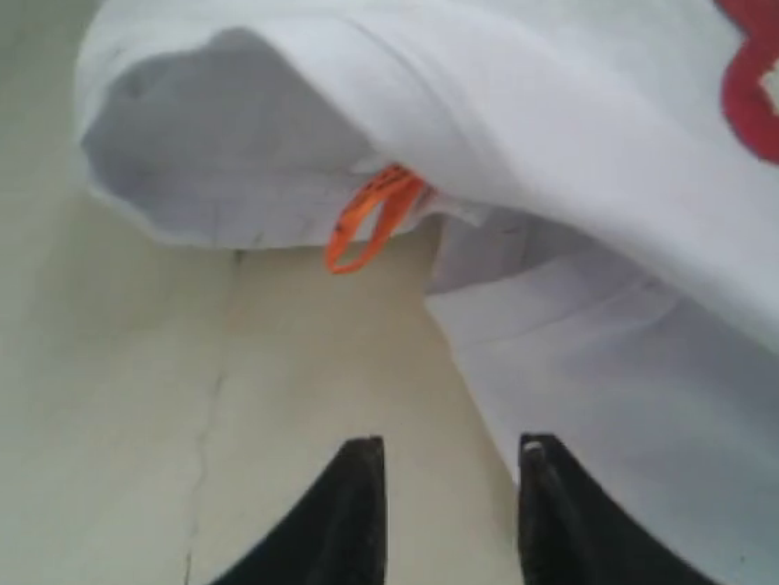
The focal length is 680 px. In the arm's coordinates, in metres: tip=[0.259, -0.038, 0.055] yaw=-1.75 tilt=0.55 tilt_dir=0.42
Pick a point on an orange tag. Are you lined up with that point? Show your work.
Orange tag: at (394, 189)
Spot straight below the gripper: (538, 442)
Gap right in the image: about -0.041 m
Gap up in the image: about 0.074 m
Image right, in the arm's axes = (cos(yaw), sin(yaw)) = (cos(-1.75), sin(-1.75)) = (-0.178, -0.984)
Image up, in the arm's axes = (-sin(yaw), cos(yaw)) = (0.984, -0.178)
Move = gap right * image right + gap up * image up = -0.041 * (-0.178, -0.984) + 0.074 * (0.984, -0.178) = (0.080, 0.027) m
Goal = tip + move = (0.259, -0.038) + (0.080, 0.027) = (0.339, -0.011) m
Length of the move = sqrt(0.080^2 + 0.027^2) = 0.084 m
Lined up (within 0.02 m)? 0.084 >= 0.02, so no
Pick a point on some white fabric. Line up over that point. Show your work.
White fabric: at (229, 115)
Spot straight below the gripper: (538, 442)
Gap right in the image: about -0.101 m
Gap up in the image: about 0.104 m
Image right, in the arm's axes = (cos(yaw), sin(yaw)) = (cos(-1.75), sin(-1.75)) = (-0.178, -0.984)
Image up, in the arm's axes = (-sin(yaw), cos(yaw)) = (0.984, -0.178)
Move = gap right * image right + gap up * image up = -0.101 * (-0.178, -0.984) + 0.104 * (0.984, -0.178) = (0.120, 0.081) m
Goal = tip + move = (0.259, -0.038) + (0.120, 0.081) = (0.379, 0.043) m
Length of the move = sqrt(0.120^2 + 0.081^2) = 0.145 m
Lined up before the move (within 0.02 m)? 0.145 >= 0.02, so no
